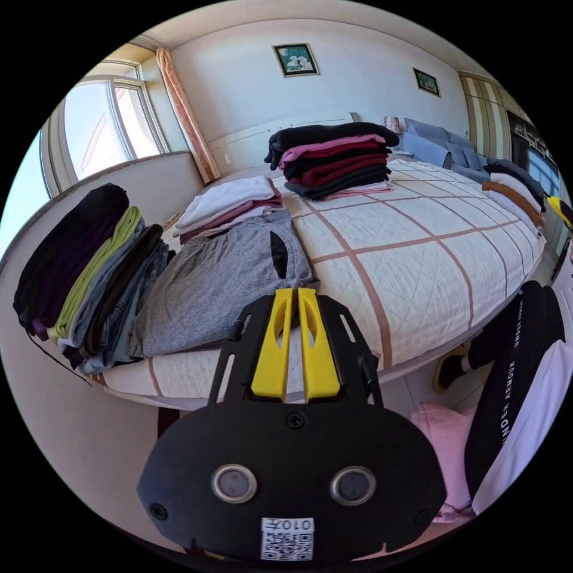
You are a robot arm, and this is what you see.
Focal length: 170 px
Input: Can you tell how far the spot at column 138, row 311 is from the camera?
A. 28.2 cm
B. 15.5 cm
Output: A
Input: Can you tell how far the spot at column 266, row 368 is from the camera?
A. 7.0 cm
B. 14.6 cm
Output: A
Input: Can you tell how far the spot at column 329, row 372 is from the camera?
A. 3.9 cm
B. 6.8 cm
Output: B
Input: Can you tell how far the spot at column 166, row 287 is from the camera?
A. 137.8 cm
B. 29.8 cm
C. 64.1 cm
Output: B
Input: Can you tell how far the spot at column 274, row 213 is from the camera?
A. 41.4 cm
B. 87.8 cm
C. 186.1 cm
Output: A
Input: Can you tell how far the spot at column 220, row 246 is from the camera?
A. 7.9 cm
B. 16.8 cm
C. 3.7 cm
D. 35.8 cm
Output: D
